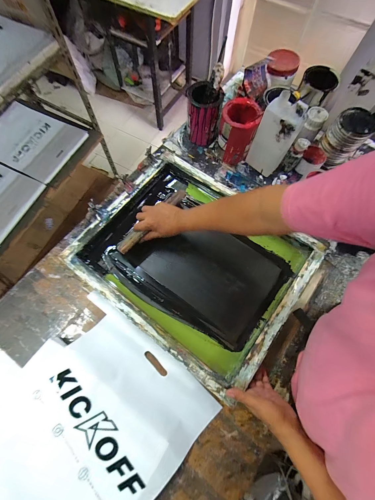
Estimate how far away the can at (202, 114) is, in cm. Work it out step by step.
Opposite edges: (207, 80), (196, 145)
Physical size: about 21.4 cm
Apparent size = sqrt((207 - 196)^2 + (145 - 80)^2) = 66 px
Focal length: about 220 px
Distance = focal length * physical size / apparent size = 220 * 21.4 / 66 = 71.3 cm
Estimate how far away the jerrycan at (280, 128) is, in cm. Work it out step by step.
Opposite edges: (290, 90), (251, 168)
Physical size: about 24.4 cm
Apparent size = sqrt((290 - 251)^2 + (168 - 90)^2) = 87 px
Distance = focal length * physical size / apparent size = 220 * 24.4 / 87 = 61.7 cm
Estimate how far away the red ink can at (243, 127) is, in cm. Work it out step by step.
Opposite edges: (248, 98), (222, 162)
Physical size: about 21.1 cm
Apparent size = sqrt((248 - 222)^2 + (162 - 98)^2) = 69 px
Distance = focal length * physical size / apparent size = 220 * 21.1 / 69 = 67.3 cm
